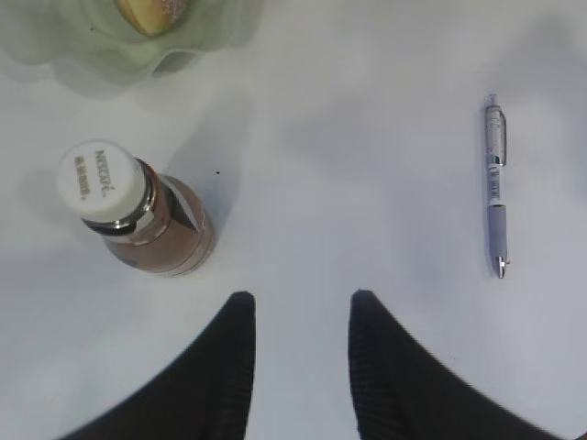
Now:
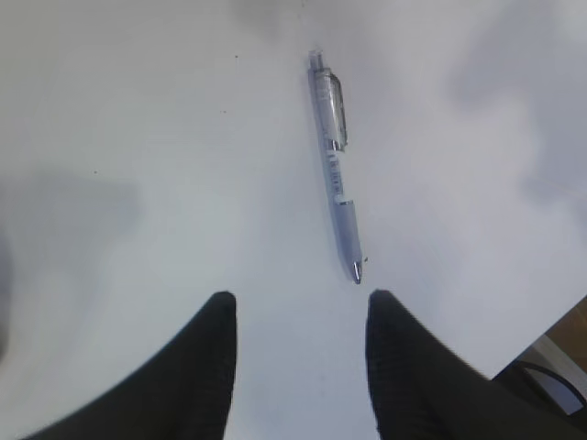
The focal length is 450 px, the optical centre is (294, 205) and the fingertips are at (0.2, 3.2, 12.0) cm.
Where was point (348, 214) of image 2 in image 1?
[499, 214]
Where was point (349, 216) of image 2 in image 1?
[500, 217]
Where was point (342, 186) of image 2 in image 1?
[499, 192]
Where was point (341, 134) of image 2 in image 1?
[502, 154]
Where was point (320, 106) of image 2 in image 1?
[488, 133]
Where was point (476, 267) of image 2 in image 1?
out of view
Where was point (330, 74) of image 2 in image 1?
[499, 110]
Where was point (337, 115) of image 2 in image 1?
[501, 141]
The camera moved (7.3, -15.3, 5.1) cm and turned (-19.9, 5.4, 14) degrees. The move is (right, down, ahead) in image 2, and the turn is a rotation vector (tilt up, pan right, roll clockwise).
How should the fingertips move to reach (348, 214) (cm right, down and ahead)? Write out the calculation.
Same point in image 1: (499, 214)
Lens distortion: small
With the camera's turn undone = (499, 214) rotated by (19.9, -5.4, -14) degrees = (439, 8)
Shift in y = 8 - 214 = -206 px
Pixels from centre = 8 - 205 = -197 px
Depth = (focal length * move down - pixels from centre * move ahead) / shift = (450 * (-15.3) - (-197) * 5.1) / (-206) = (-6885 - (-1004.7)) / (-206) = -5880.3 / (-206) = 28.5 cm
Right of the camera = (x - centre x) * depth / focal length = (348 - 294) * 28.5 / 450 = 3.4 cm
Down from the camera = (y - centre y) * depth / focal length = (214 - 205) * 28.5 / 450 = 0.6 cm
Offset = (right, down, depth) - fingertips = (3.4, 0.6, 28.5) - (0.2, 3.2, 12.0) = (3.2, -2.6, 16.5) cm
Would the fingertips close on that exact spot? no
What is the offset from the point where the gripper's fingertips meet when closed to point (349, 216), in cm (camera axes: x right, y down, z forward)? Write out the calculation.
Same point in image 1: (500, 217)
Lens distortion: small
With the camera's turn undone = (500, 217) rotated by (19.9, -5.4, -14) degrees = (440, 11)
Shift in y = 11 - 216 = -205 px
Pixels from centre = 11 - 205 = -194 px
Depth = (focal length * move down - pixels from centre * move ahead) / shift = (450 * (-15.3) - (-194) * 5.1) / (-205) = (-6885 - (-989.4)) / (-205) = -5895.6 / (-205) = 28.8 cm
Right of the camera = (x - centre x) * depth / focal length = (349 - 294) * 28.8 / 450 = 3.5 cm
Down from the camera = (y - centre y) * depth / focal length = (216 - 205) * 28.8 / 450 = 0.7 cm
Offset = (right, down, depth) - fingertips = (3.5, 0.7, 28.8) - (0.2, 3.2, 12.0) = (3.3, -2.5, 16.8) cm
Would the fingertips close on that exact spot? no
